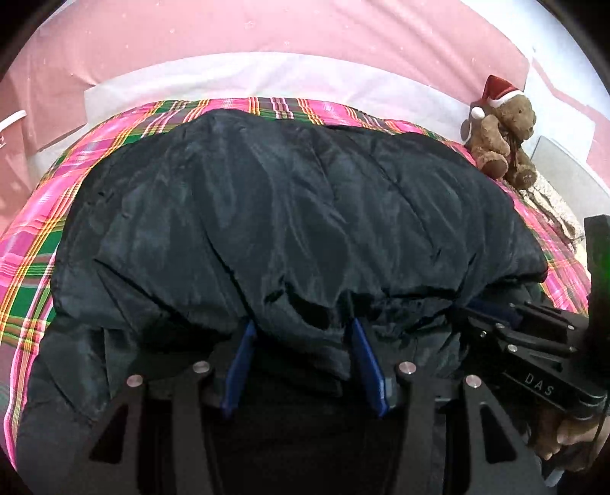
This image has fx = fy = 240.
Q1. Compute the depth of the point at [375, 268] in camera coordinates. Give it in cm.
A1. 11.7 centimetres

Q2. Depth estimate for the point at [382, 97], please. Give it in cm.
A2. 58.8 centimetres

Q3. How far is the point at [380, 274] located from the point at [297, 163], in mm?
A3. 79 millimetres

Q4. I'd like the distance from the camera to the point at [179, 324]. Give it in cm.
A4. 10.1 centimetres

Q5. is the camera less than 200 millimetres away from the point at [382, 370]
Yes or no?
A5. yes

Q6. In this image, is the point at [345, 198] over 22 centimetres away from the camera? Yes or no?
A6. no

